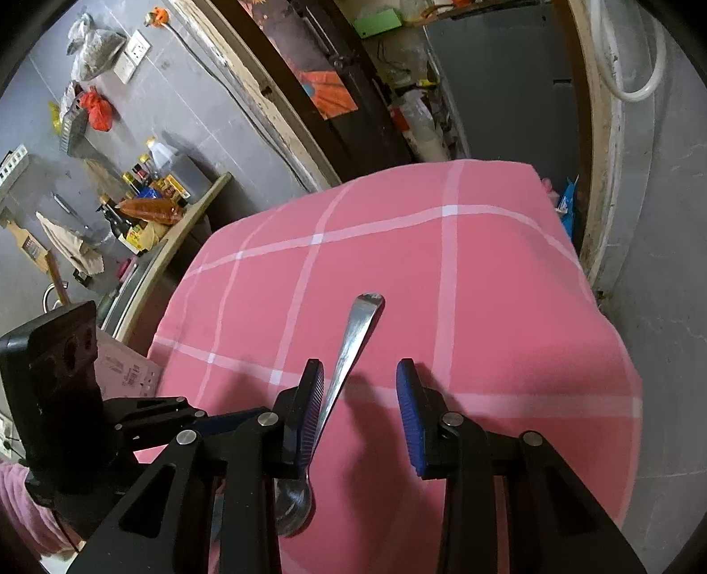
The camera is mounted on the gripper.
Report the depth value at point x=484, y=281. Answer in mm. roughly 117 mm
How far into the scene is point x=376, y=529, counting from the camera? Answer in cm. roughly 8.0 cm
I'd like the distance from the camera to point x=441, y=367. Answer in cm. roughly 10.9 cm
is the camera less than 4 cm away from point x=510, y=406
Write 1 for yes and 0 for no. 0
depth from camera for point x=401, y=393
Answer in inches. roughly 3.9 in
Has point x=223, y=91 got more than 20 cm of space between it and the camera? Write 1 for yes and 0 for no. 1
